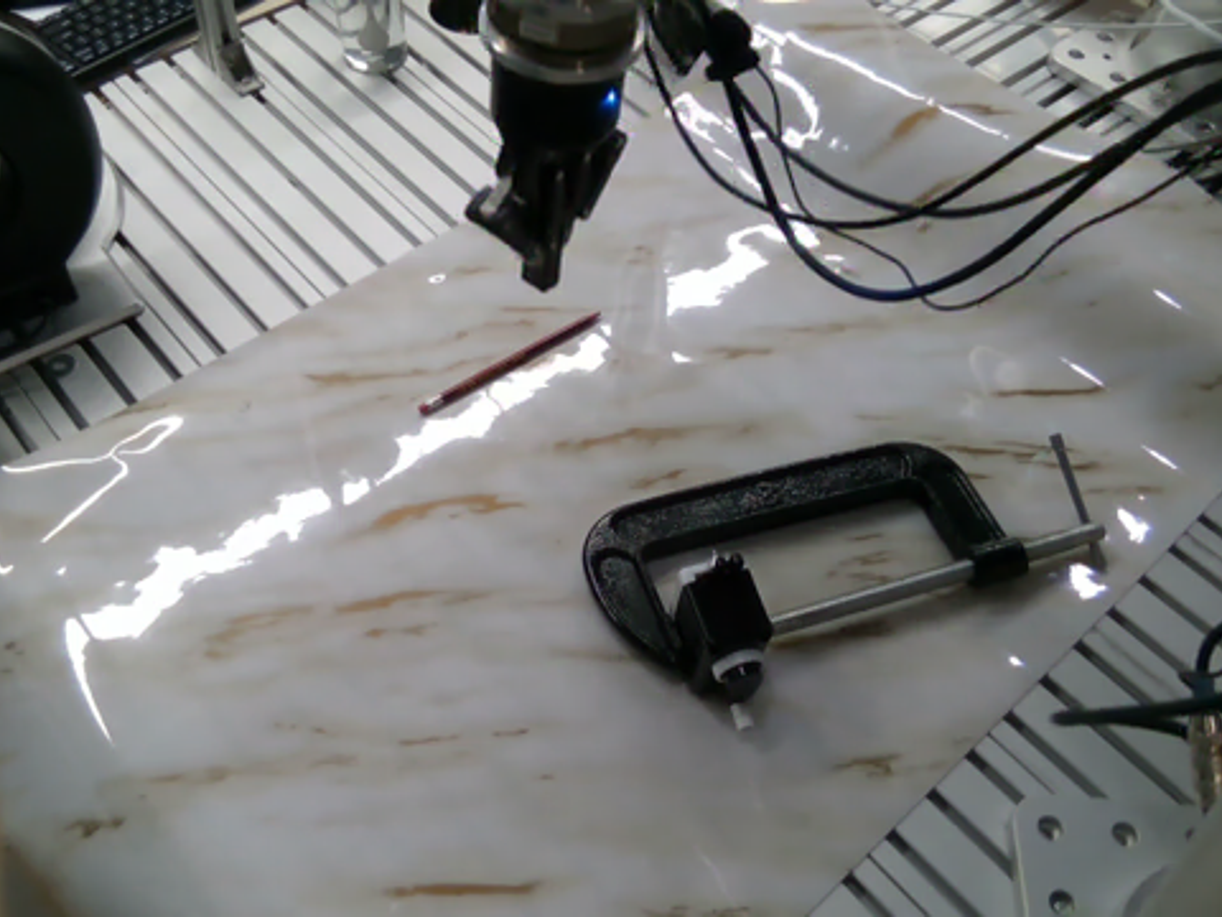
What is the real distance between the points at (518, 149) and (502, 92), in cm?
3.1
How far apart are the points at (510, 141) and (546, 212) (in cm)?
5.8
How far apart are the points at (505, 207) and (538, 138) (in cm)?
4.9
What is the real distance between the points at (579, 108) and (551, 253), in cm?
12.4
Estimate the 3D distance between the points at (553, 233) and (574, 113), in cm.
10.4
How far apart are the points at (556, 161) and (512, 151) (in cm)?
3.0
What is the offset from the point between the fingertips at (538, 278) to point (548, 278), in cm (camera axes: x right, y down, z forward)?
0.7, 0.2, -1.3
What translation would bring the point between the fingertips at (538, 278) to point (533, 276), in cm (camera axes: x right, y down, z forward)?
-0.3, 0.2, -2.1
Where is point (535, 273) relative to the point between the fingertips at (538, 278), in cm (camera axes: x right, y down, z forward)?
-0.1, 0.0, -2.1
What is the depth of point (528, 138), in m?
0.646
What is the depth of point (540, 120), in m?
0.636
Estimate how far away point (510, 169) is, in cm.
66.6
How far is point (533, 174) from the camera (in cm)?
67.1
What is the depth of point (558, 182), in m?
0.681
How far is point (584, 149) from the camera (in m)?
0.687
